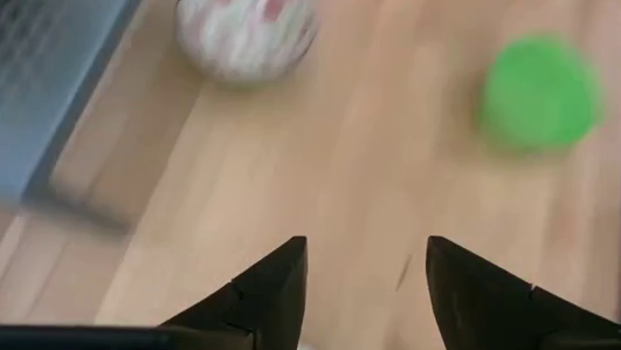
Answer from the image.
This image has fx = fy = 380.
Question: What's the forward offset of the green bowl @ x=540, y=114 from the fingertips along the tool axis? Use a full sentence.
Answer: The forward offset of the green bowl @ x=540, y=114 from the gripper's fingertips along the gripper's pointing direction is 13.3 inches.

